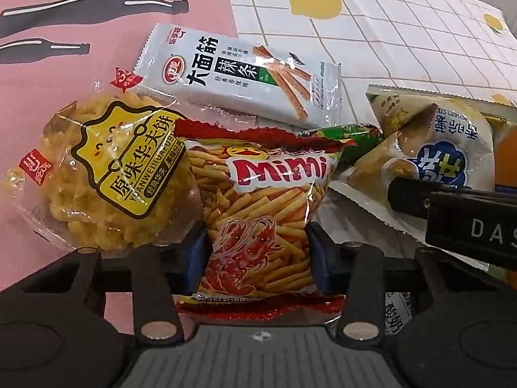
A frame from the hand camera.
**Question:** If the yellow waffle pack at (112,177) were nudged slightly to the left from the camera's view, would the yellow waffle pack at (112,177) and the white spicy-strip pack at (240,76) end up further apart or closer together?
**Answer:** Further apart.

**Question:** Would a gripper moving from the white spicy-strip pack at (240,76) to the yellow waffle pack at (112,177) need to go leftward in the frame?
**Answer:** Yes.

**Question:** If a flash went off at the camera, which object would its light reach first, the white spicy-strip pack at (240,76) or the yellow waffle pack at (112,177)?
**Answer:** The yellow waffle pack.

